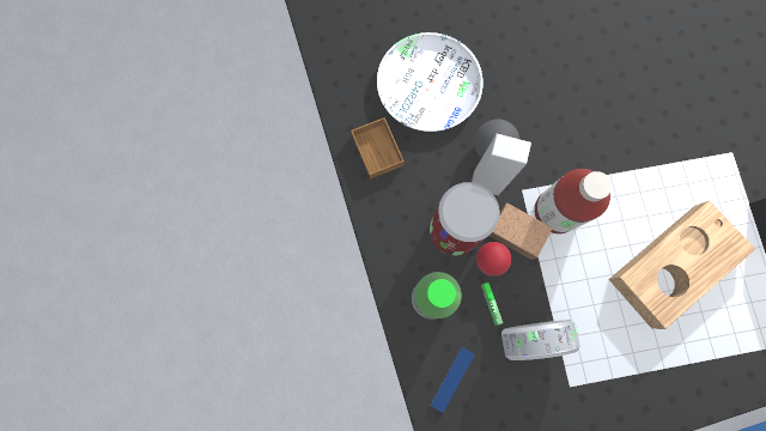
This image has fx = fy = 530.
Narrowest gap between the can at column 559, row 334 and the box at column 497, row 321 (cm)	0.7
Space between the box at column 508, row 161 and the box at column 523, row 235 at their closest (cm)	1.6
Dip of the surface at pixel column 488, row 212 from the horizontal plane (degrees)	0
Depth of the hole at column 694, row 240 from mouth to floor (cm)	0.8
